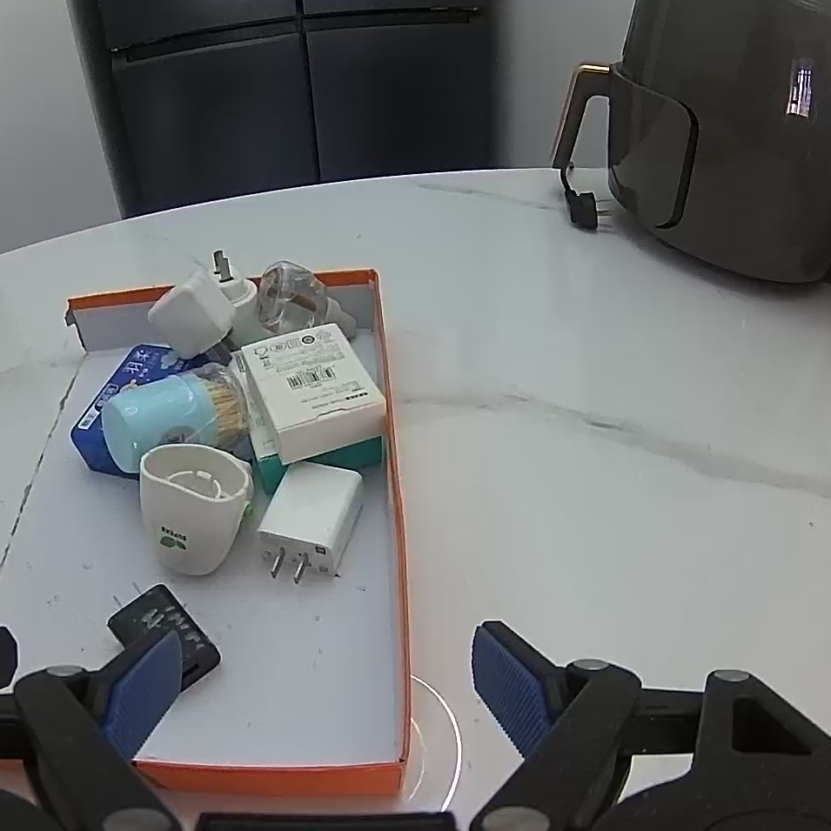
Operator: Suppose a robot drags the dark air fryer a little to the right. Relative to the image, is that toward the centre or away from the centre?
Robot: away from the centre
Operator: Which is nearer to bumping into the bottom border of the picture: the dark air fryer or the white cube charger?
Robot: the white cube charger
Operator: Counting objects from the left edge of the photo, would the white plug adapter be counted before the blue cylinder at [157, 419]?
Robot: no
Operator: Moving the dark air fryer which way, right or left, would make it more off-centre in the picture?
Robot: right
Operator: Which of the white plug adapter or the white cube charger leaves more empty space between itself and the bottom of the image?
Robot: the white cube charger
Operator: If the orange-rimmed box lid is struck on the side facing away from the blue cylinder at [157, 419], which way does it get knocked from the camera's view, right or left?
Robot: left
